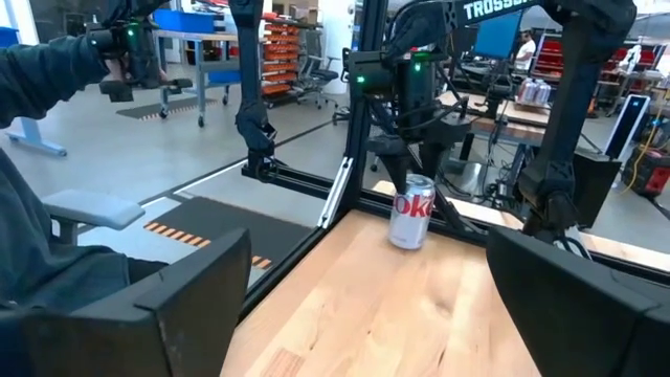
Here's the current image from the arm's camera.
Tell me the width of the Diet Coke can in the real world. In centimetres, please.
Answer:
6.3
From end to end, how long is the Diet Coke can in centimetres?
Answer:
12.8
